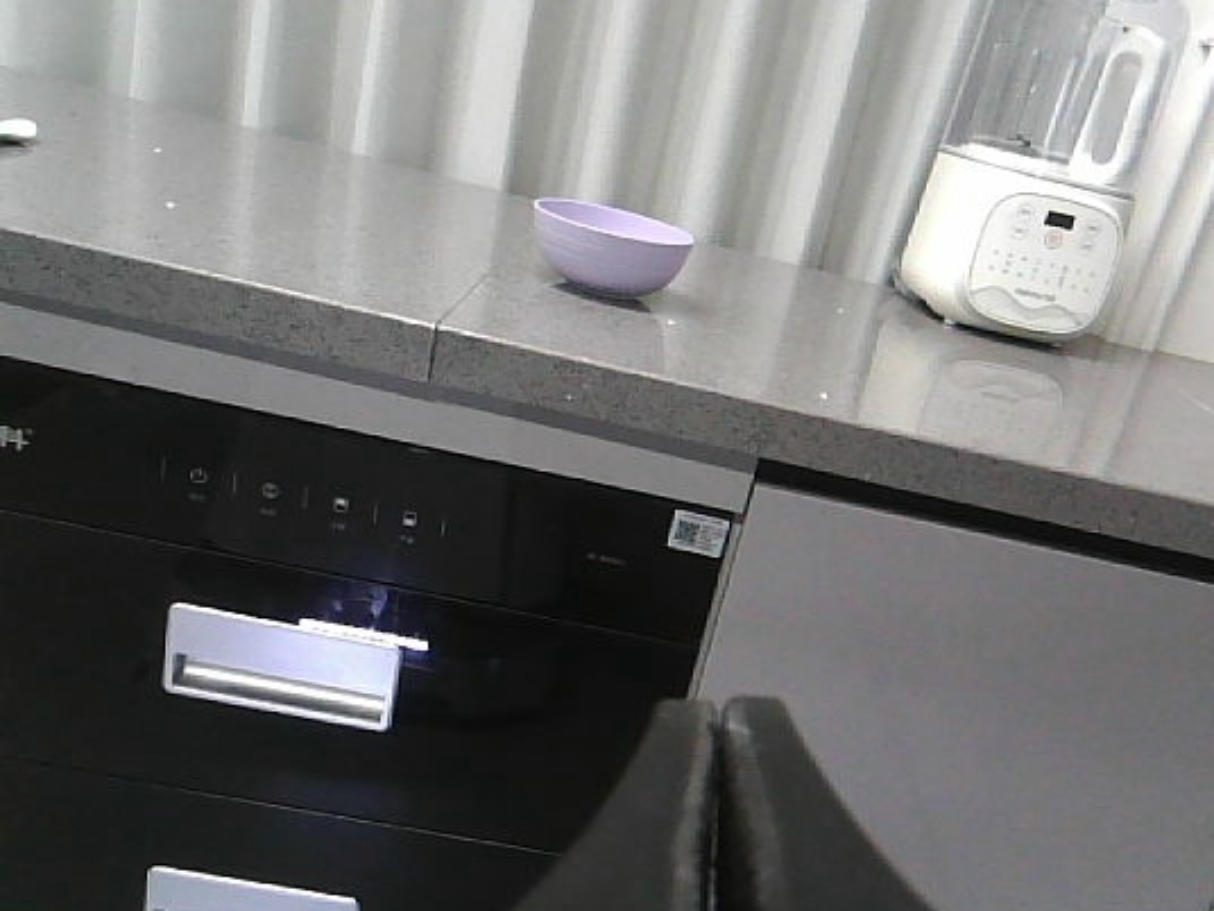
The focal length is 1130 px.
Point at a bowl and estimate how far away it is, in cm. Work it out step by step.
Location: (617, 252)
Endpoints: (535, 229), (678, 270)
Size in pixels = sqrt((678 - 535)^2 + (270 - 229)^2) = 149 px
Real size ≈ 12.0 cm
Depth = focal length * real size / size in pixels = 1130 * 12.0 / 149 = 91.0 cm
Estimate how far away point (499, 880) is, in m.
0.931
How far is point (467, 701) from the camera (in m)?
0.865
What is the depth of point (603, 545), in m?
0.818
